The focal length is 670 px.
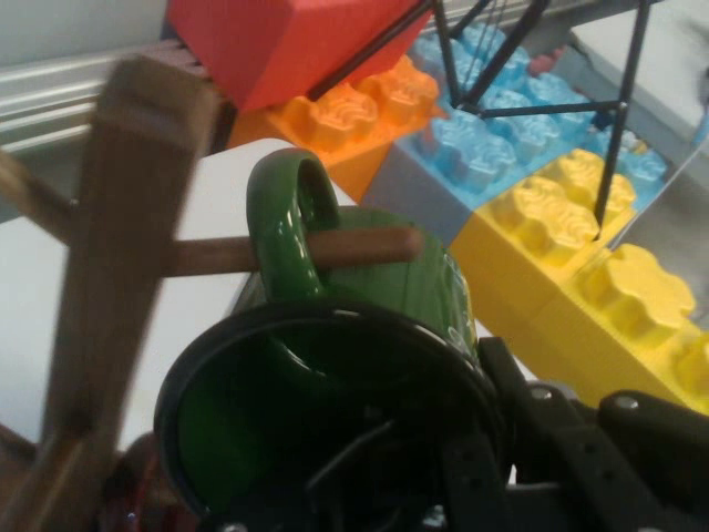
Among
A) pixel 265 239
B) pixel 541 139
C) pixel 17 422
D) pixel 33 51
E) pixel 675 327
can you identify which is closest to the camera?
pixel 265 239

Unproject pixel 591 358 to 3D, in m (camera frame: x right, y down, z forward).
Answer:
(0.326, 0.130, 0.935)

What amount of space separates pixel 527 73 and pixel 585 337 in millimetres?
665

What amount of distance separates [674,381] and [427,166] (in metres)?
0.449

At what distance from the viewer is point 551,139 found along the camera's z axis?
3.816 ft

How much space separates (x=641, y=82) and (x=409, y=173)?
0.654 metres

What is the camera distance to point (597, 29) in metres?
1.454

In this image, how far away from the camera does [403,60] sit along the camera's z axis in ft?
3.527

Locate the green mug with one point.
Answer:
(427, 290)

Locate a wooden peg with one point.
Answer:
(371, 247)

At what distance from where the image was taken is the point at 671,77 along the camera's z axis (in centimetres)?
145.6

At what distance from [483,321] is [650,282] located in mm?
243

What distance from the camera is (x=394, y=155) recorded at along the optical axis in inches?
39.86

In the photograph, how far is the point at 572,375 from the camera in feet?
3.161

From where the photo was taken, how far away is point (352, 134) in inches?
36.15

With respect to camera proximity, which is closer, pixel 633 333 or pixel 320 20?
pixel 320 20

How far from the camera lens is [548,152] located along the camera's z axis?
1171 mm

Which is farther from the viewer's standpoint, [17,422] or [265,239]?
[17,422]

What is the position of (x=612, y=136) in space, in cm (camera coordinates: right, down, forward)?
(38.4, -19.2, 101.0)
